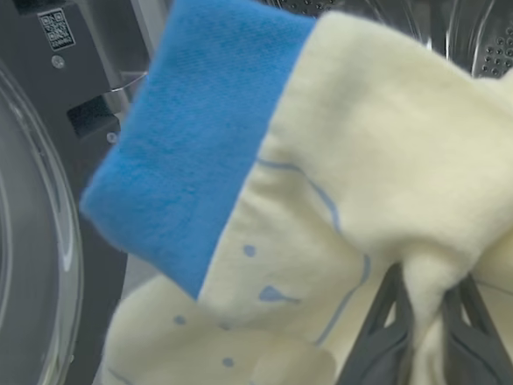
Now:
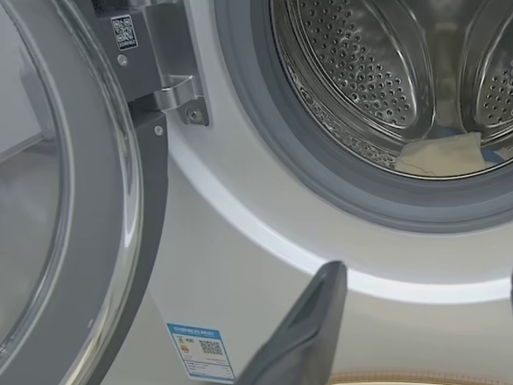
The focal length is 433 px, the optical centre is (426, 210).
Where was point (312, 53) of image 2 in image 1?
hidden
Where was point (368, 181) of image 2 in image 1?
hidden
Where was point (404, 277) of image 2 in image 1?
hidden
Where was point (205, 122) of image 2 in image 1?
hidden
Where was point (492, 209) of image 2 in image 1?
hidden
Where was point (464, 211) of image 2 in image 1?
hidden
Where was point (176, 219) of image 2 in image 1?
hidden
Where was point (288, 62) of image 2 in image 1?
hidden
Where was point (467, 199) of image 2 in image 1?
hidden
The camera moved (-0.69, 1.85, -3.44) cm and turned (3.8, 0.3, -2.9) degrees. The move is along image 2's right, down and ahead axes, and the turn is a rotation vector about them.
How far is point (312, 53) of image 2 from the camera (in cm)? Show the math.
Same point in image 1: hidden, so can't triangulate
Depth by eye ≈ 35.1 cm
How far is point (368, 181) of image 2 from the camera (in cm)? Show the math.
Same point in image 1: hidden, so can't triangulate
Depth by eye ≈ 40.7 cm
